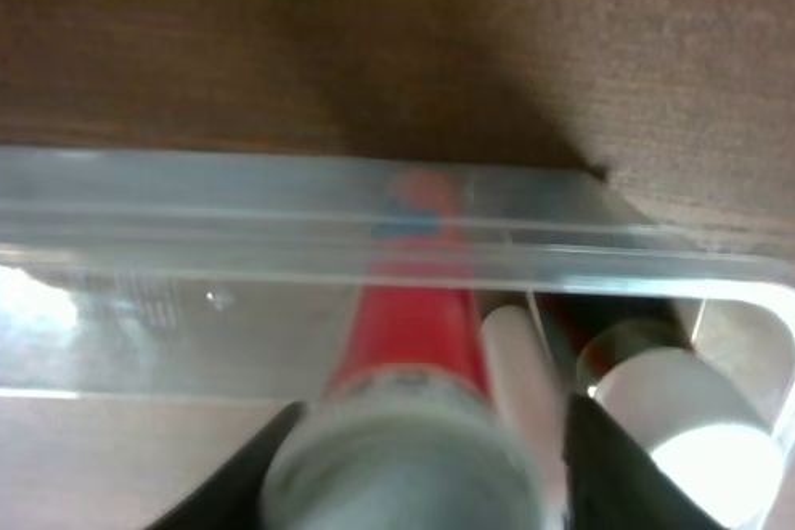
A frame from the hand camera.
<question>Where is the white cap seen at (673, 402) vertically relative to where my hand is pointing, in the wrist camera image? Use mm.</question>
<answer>up 7 mm</answer>
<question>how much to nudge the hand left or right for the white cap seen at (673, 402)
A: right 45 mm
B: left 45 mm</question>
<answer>A: right 45 mm</answer>
